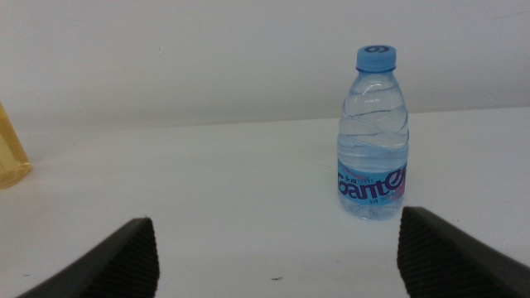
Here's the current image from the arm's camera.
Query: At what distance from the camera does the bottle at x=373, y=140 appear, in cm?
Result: 32.7 cm
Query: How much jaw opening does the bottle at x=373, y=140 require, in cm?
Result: 6.0 cm
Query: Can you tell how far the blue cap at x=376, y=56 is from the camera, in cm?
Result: 30.4 cm
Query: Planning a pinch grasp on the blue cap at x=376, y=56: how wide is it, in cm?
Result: 3.0 cm
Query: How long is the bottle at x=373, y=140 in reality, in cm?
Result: 15.9 cm
